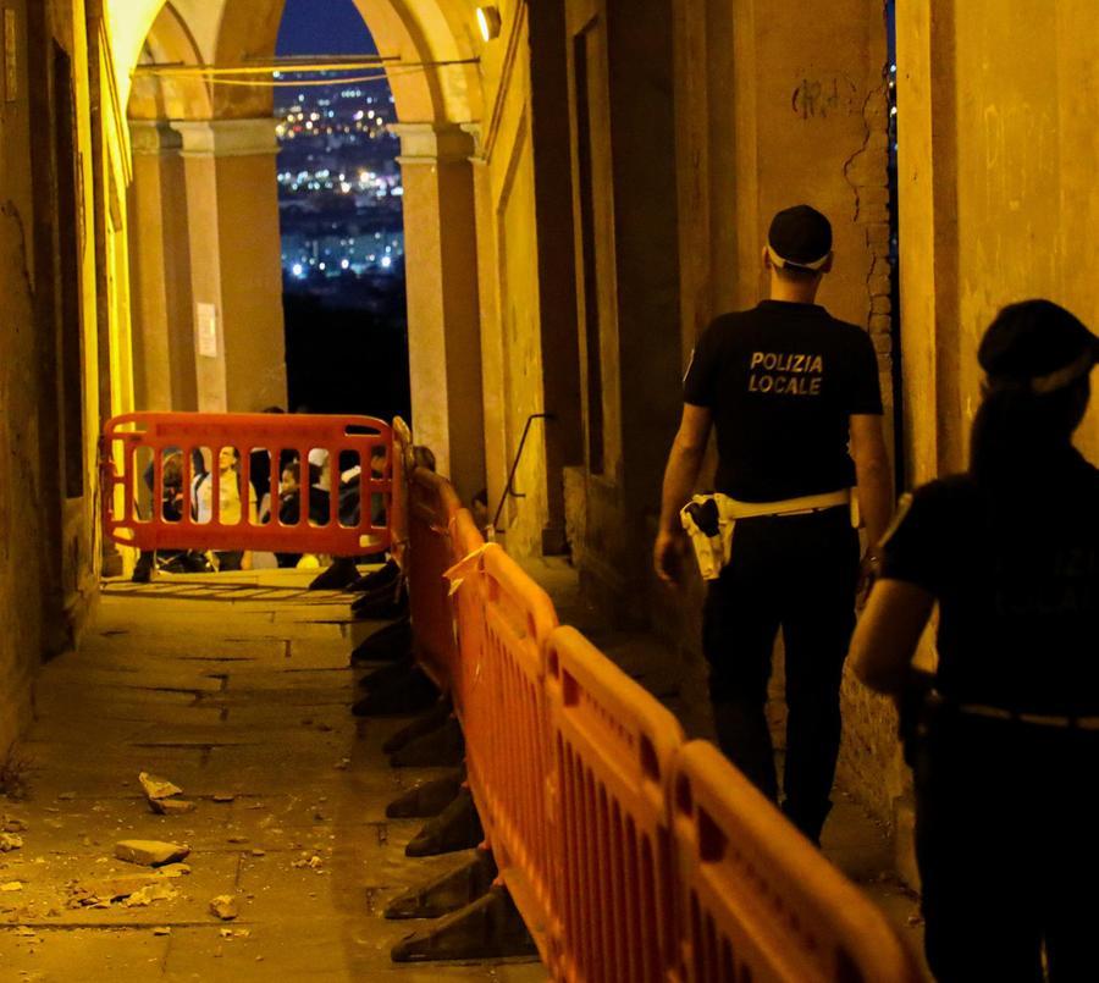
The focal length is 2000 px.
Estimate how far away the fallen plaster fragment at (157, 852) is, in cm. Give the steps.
Endpoints: (114, 851), (188, 856)
Actual size: about 25.5 cm
Apparent size = sqrt((188 - 114)^2 + (856 - 851)^2) = 74 px
Distance from the camera = focal length * actual size / apparent size = 2000 * 25.5 / 74 = 689.2 cm
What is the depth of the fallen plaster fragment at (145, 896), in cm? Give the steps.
Endpoints: (121, 902), (175, 888)
Actual size: about 18.1 cm
Apparent size = sqrt((175 - 121)^2 + (902 - 888)^2) = 56 px
Distance from the camera = focal length * actual size / apparent size = 2000 * 18.1 / 56 = 646.4 cm
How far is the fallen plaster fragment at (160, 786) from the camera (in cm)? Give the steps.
Endpoints: (138, 777), (183, 794)
Actual size: about 18.5 cm
Apparent size = sqrt((183 - 138)^2 + (794 - 777)^2) = 48 px
Distance from the camera = focal length * actual size / apparent size = 2000 * 18.5 / 48 = 770.8 cm
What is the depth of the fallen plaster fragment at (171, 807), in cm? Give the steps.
Endpoints: (150, 807), (194, 806)
Actual size: about 16.6 cm
Apparent size = sqrt((194 - 150)^2 + (807 - 806)^2) = 44 px
Distance from the camera = focal length * actual size / apparent size = 2000 * 16.6 / 44 = 754.5 cm
